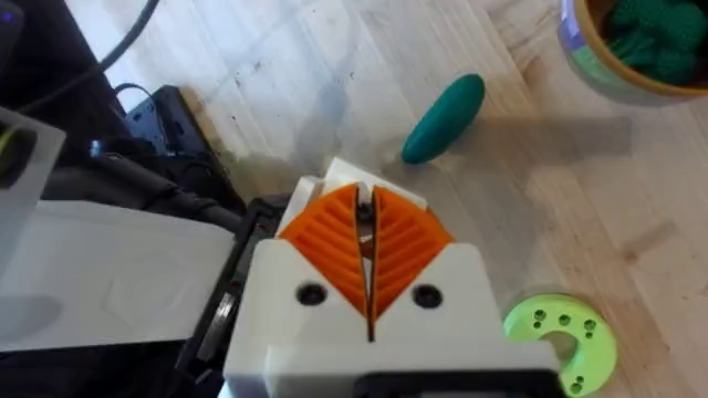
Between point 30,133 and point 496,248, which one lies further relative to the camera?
point 496,248

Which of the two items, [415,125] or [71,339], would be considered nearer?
[71,339]

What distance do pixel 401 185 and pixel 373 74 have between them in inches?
4.03

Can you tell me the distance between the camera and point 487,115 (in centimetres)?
34.1

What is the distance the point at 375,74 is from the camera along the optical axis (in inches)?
14.21

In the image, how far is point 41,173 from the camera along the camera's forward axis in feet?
0.448

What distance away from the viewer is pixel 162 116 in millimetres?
416

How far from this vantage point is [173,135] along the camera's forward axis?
0.415 metres

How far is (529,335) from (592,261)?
81 mm

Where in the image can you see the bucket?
(620,50)

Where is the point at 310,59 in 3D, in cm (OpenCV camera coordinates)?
(-4.5, -12.5, 37.5)

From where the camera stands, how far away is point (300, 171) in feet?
1.292

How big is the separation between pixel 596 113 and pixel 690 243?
12.5cm

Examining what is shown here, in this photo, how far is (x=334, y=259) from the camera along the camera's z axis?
13.2cm

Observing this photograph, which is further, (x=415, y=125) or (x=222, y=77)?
(x=222, y=77)

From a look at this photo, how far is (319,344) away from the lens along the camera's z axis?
99 mm

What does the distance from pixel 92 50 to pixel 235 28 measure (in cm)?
17.8

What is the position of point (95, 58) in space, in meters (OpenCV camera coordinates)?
(-0.297, -0.153, 0.456)

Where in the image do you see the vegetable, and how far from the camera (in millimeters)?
[444,117], 322 millimeters
